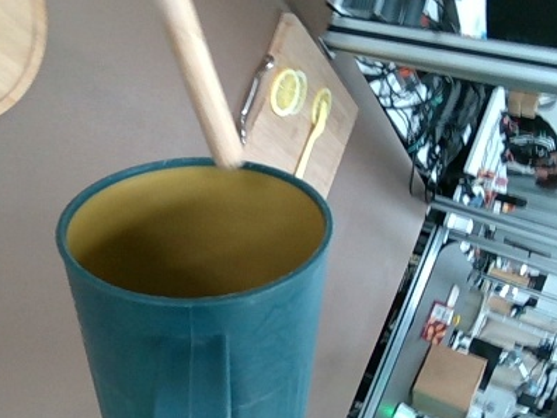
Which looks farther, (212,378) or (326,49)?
(326,49)

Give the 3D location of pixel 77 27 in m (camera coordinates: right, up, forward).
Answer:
(-0.159, 0.143, 0.428)

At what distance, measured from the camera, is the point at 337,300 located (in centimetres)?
128.5

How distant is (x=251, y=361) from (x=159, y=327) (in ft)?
0.086

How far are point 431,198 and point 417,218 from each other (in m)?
0.102

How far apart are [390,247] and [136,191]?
144.5 cm

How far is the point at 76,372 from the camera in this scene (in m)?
0.539

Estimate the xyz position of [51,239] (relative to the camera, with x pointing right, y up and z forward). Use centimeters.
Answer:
(-20.0, -2.6, 46.2)

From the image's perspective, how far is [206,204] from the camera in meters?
0.193

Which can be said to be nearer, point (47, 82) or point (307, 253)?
point (307, 253)

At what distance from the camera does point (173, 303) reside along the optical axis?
124 mm

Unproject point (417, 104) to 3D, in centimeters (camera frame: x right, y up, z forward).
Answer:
(31.5, 23.7, 129.8)

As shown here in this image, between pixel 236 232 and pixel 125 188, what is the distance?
0.141 feet

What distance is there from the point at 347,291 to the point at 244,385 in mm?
1213

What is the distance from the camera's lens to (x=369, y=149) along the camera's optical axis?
3.750 ft

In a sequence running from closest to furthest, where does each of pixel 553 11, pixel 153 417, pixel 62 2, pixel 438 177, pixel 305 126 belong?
pixel 153 417 → pixel 62 2 → pixel 305 126 → pixel 553 11 → pixel 438 177

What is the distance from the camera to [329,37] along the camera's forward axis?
0.802 m

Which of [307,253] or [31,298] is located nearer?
[307,253]

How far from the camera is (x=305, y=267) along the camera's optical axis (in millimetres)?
139

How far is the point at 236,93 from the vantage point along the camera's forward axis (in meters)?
0.655

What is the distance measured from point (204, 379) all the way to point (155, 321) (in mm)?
19

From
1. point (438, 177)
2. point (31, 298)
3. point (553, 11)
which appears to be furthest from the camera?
point (438, 177)

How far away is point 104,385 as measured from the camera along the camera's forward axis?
0.151 m
